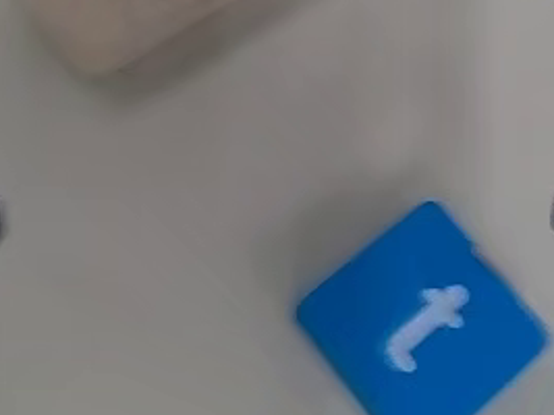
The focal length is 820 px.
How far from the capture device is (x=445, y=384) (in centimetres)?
14.2

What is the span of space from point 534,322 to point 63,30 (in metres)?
0.10

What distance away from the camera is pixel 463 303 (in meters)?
0.14

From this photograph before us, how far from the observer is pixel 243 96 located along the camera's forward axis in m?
0.17

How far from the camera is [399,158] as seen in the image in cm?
16.7

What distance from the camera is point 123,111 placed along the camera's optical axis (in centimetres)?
16.2

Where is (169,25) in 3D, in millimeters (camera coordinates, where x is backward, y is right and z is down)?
(-157, -21, -35)

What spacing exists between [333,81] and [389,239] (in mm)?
39

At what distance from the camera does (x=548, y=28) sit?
0.18 m

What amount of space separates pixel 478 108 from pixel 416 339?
0.179ft

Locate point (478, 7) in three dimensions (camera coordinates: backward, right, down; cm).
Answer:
(-17.6, 4.3, -4.3)

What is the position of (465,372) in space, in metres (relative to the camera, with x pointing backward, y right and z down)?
(-0.143, 0.032, 0.028)

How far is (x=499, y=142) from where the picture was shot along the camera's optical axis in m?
0.17

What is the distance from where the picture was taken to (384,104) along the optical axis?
0.17 meters

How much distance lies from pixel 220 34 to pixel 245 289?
5.3cm

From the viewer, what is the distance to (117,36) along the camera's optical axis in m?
0.16
